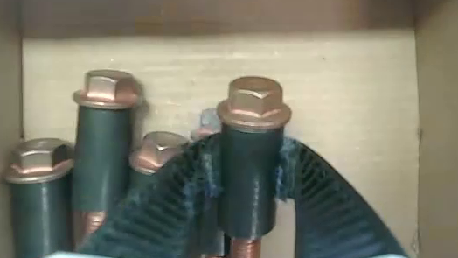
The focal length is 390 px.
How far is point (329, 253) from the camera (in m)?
0.08
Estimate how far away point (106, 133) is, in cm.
12.2
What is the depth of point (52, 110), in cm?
13.7
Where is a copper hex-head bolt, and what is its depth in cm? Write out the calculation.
Pixel: (254, 106)
Edge pixels: (223, 100), (286, 105)
Size in pixels = sqrt((286 - 223)^2 + (105 - 100)^2) = 63 px
Physical size ≈ 1.8 cm
Distance from the camera = focal length * physical size / size in pixels = 390 * 1.8 / 63 = 11.1 cm
